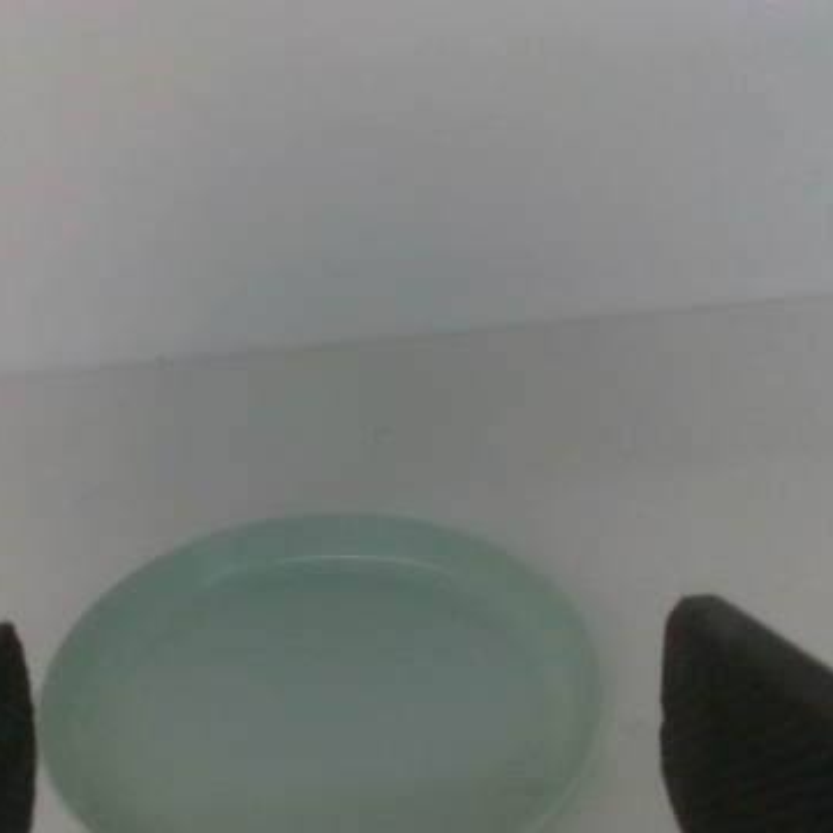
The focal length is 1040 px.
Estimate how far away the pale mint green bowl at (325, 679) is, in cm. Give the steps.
Actual size ≈ 18.6 cm
Edge pixels: (49, 674), (598, 674)
Apparent size = 598 − 49 = 549 px
Distance = focal length × actual size ÷ apparent size = 1040 × 18.6 ÷ 549 = 35.2 cm
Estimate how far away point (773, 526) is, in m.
0.451
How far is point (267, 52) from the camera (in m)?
0.580
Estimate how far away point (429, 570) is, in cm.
42.3
